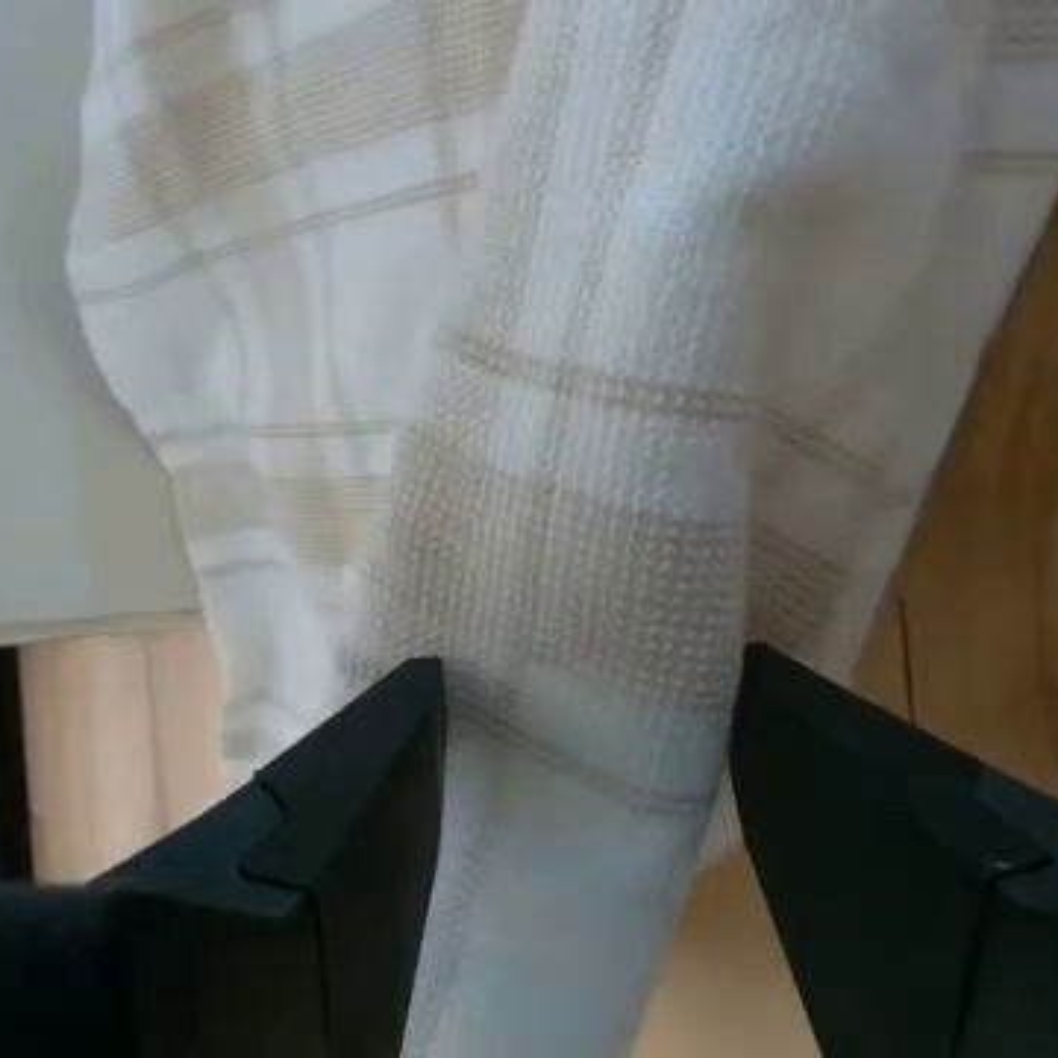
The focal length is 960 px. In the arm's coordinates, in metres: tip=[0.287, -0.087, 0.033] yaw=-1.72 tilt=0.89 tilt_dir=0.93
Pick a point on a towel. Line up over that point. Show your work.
Towel: pixel (662, 383)
Going straight down, the gripper lands at: (580, 704)
Offset right in the image ≈ 0.019 m
Offset up in the image ≈ 0.033 m
Image right, in the arm's axes = (cos(yaw), sin(yaw)) = (cos(-1.72), sin(-1.72)) = (-0.149, -0.989)
Image up, in the arm's axes = (-sin(yaw), cos(yaw)) = (0.989, -0.149)
Move = offset right × image right + offset up × image up = 0.019 × (-0.149, -0.989) + 0.033 × (0.989, -0.149) = (0.030, -0.024) m
Goal = tip + move = (0.287, -0.087) + (0.030, -0.024) = (0.317, -0.111) m
Length of the move = √(0.030² + (-0.024)²) = 0.038 m
Lined up before the move (within 0.02 m)? 0.038 ≥ 0.02, so no
